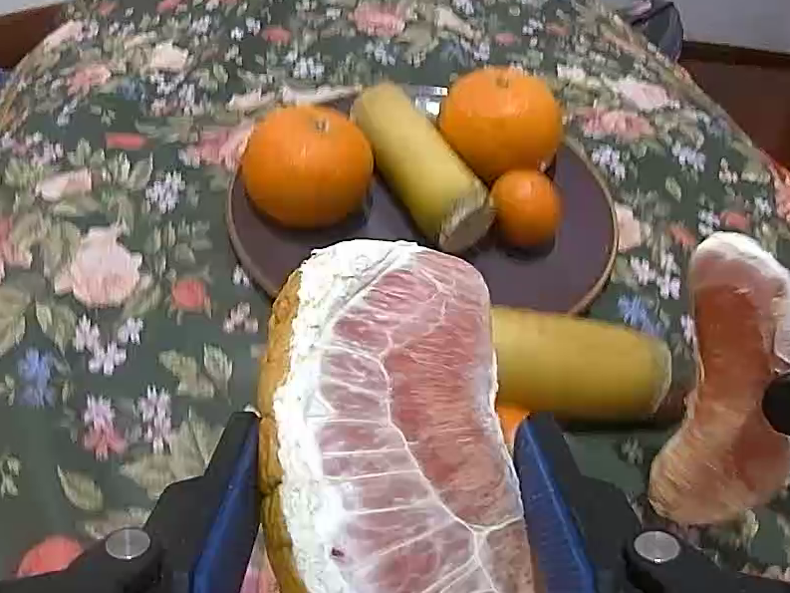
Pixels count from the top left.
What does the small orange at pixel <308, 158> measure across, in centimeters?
Around 6.3 centimeters, I'd say.

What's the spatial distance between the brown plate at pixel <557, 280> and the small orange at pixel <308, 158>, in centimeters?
Around 12.8 centimeters, point to point.

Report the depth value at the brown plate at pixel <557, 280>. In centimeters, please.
About 28.2 centimeters from the camera.

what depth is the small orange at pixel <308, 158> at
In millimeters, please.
272 millimeters.

